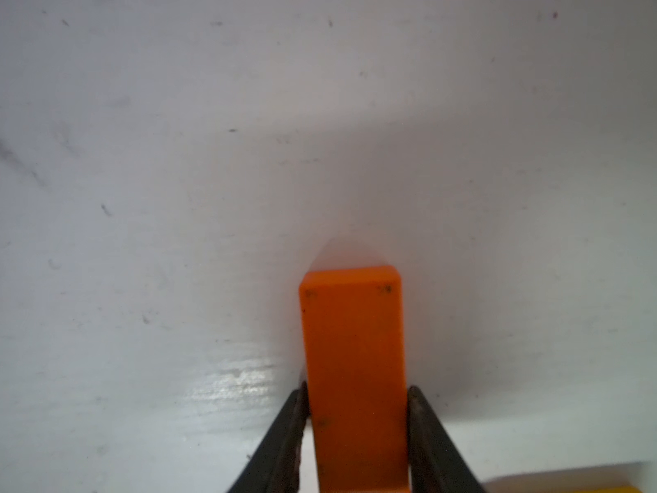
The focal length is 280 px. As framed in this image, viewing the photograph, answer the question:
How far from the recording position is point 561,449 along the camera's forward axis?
9.8 centimetres

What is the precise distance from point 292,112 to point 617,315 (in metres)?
0.125

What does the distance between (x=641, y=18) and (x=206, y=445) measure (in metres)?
0.189

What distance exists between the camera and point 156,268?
91 millimetres

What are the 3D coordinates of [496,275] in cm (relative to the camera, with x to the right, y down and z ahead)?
(5.6, 0.9, 8.8)

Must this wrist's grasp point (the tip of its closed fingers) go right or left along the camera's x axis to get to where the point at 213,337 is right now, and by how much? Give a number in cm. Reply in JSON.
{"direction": "left", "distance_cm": 4.6}

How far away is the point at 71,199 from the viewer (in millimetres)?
88

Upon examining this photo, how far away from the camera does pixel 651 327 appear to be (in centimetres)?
8.8

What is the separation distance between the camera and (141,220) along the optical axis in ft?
0.289

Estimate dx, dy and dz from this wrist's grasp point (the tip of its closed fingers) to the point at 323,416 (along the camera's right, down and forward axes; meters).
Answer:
(-0.010, -0.003, -0.013)

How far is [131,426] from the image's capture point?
10.1cm

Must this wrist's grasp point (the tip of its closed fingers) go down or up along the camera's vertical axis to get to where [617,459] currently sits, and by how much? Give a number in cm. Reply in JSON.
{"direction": "down", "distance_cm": 2.6}

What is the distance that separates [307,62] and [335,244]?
0.164 ft

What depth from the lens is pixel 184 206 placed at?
8.7 centimetres

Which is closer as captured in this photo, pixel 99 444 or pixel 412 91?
pixel 412 91

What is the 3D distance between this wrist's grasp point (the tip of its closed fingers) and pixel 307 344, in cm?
3.2

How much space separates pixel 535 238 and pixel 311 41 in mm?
89

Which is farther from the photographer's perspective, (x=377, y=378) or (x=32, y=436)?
(x=32, y=436)

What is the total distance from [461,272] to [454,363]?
1.22 inches

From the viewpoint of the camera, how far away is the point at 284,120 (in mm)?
82

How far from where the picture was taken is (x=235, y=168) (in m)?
0.085

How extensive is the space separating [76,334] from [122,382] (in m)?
0.020

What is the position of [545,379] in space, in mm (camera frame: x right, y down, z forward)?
(79, 45, 94)

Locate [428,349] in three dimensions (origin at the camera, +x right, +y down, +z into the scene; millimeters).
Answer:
(35, 34, 94)
